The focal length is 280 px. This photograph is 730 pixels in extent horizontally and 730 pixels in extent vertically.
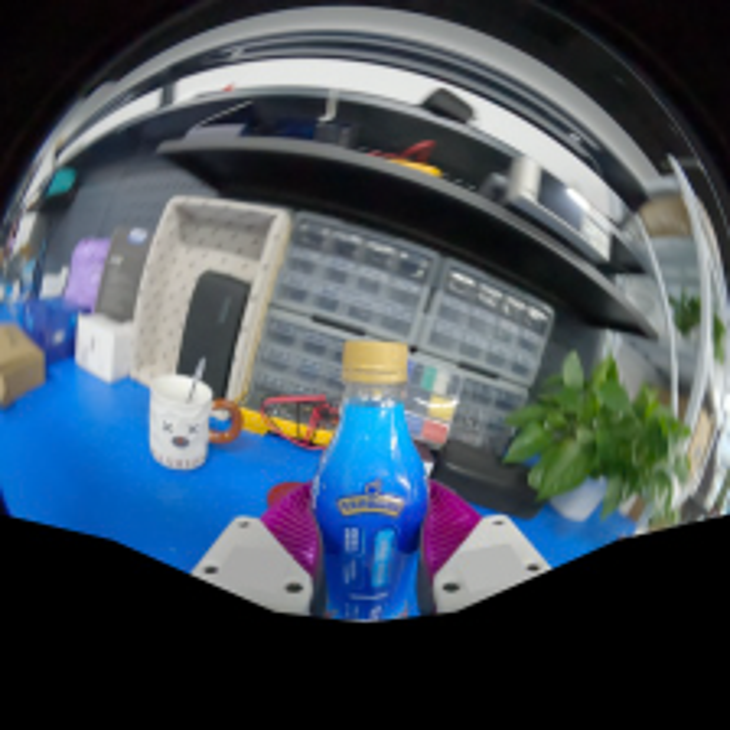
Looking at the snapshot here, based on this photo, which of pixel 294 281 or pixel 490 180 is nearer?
pixel 490 180

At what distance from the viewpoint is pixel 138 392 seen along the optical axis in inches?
14.87

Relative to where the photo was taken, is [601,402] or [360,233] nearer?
[601,402]

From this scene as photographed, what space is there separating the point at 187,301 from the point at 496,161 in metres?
0.710

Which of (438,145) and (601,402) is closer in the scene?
(601,402)

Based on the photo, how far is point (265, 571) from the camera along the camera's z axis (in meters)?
0.062

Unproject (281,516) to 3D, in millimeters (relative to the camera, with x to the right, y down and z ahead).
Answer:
(-33, 59, 95)

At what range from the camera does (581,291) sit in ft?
1.514

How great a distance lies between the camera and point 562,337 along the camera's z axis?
26.95 inches

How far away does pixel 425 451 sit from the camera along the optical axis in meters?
0.456

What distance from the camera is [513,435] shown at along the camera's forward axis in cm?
56.7

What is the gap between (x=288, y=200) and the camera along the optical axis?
1.945 ft

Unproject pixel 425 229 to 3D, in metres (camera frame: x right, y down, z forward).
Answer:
(0.128, -0.293, 0.567)

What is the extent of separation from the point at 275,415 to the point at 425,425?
0.254 metres

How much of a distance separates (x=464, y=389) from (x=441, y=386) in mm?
79

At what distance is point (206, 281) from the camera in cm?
39.0

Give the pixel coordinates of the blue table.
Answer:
[83, 490]

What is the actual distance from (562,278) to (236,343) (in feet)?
2.038
